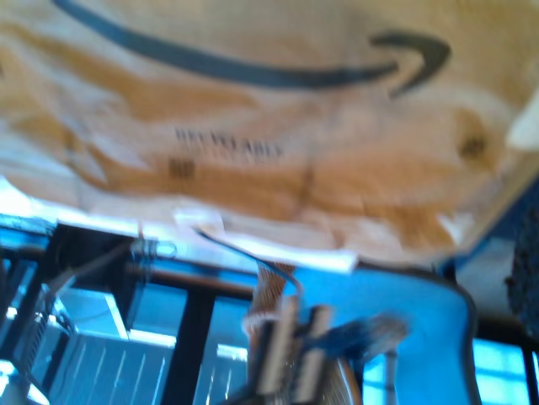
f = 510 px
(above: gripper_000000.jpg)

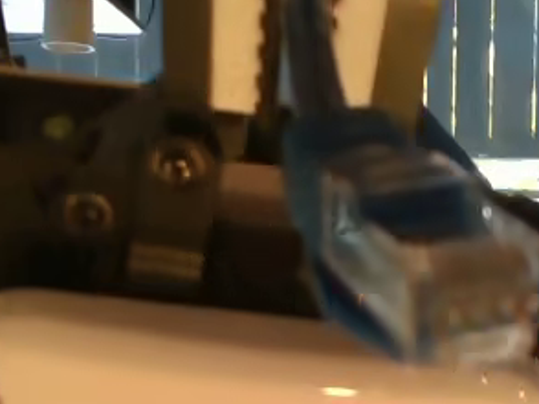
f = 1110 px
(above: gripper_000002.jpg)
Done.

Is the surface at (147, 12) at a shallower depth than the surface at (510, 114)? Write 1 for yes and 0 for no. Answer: 1
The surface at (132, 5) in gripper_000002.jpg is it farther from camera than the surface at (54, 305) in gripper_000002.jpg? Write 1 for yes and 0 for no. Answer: 1
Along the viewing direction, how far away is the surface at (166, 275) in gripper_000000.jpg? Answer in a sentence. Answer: From the lens, the surface at (166, 275) in gripper_000000.jpg is about 2.35 metres away.
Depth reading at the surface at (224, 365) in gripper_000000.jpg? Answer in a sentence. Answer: From the lens, the surface at (224, 365) in gripper_000000.jpg is about 2.32 metres away.
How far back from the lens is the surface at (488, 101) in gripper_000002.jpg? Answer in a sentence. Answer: The surface at (488, 101) in gripper_000002.jpg lies at roughly 2.68 metres from the camera.
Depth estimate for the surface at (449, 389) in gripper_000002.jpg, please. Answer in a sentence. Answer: The estimated depth of the surface at (449, 389) in gripper_000002.jpg from the camera is 0.14 metres.
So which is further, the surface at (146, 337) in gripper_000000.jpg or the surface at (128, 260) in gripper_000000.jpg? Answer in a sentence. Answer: Comparing how far the surface at (146, 337) in gripper_000000.jpg and the surface at (128, 260) in gripper_000000.jpg are from the camera, the farther is the surface at (146, 337) in gripper_000000.jpg.
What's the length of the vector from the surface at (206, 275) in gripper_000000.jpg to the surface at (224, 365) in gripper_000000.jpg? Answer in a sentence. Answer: The distance separating the surface at (206, 275) in gripper_000000.jpg and the surface at (224, 365) in gripper_000000.jpg is roughly 0.41 metres.
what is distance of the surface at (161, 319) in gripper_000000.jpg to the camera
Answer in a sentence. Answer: The depth of the surface at (161, 319) in gripper_000000.jpg is 2.30 metres.
